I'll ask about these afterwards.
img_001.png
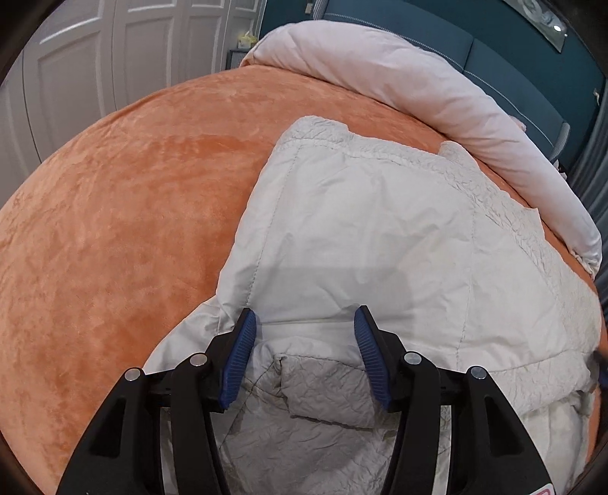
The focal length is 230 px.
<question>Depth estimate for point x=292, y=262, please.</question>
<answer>4.6 in.</answer>
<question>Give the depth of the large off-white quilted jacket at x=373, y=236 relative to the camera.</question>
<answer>5.0 in.</answer>
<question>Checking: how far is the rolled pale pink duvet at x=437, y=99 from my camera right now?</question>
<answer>17.6 in.</answer>
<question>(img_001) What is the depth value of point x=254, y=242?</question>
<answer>4.6 in.</answer>
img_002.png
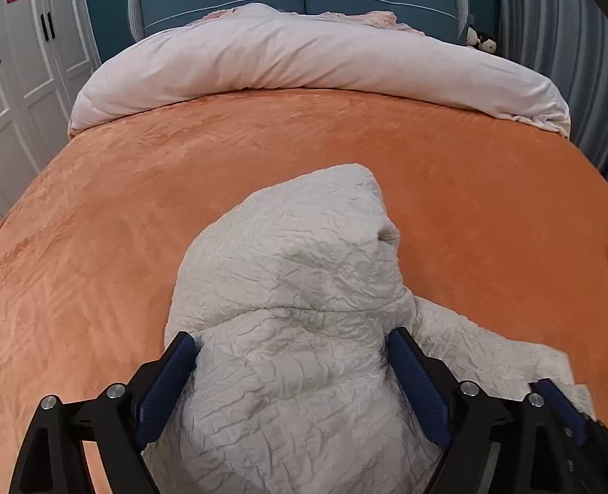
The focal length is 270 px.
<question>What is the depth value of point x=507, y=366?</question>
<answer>4.2 in.</answer>
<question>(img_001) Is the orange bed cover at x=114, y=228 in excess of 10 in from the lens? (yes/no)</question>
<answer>No.</answer>
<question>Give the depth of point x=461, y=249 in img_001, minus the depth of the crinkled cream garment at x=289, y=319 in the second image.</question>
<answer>0.8 in.</answer>
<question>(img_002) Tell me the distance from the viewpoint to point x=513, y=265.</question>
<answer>8.4 in.</answer>
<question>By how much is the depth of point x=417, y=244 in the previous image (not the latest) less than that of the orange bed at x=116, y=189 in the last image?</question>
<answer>8.1 in.</answer>
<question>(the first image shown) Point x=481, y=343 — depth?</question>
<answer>4.4 in.</answer>
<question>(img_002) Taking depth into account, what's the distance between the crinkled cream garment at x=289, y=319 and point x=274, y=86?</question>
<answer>24.8 in.</answer>
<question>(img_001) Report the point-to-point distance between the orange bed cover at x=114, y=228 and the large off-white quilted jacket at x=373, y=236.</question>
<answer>6.9 in.</answer>
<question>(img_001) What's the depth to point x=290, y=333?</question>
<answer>4.3 in.</answer>
